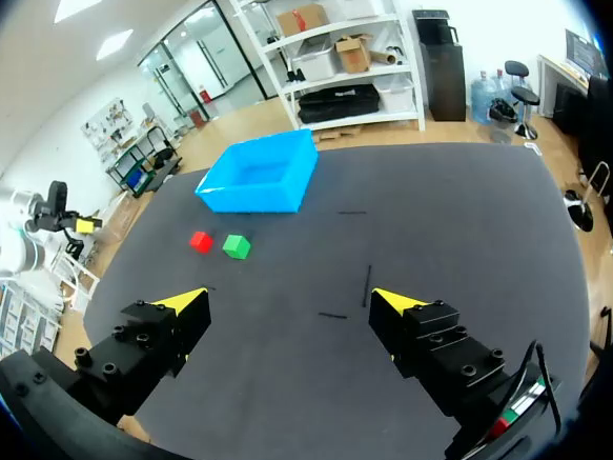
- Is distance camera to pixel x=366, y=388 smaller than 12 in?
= yes
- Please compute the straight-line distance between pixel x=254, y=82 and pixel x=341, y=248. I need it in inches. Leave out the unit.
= 151.5
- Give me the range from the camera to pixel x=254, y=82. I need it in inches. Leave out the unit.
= 121.8
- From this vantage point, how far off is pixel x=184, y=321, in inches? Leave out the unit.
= 3.2
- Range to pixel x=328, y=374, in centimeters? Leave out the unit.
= 21.7
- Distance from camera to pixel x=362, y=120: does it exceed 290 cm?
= no
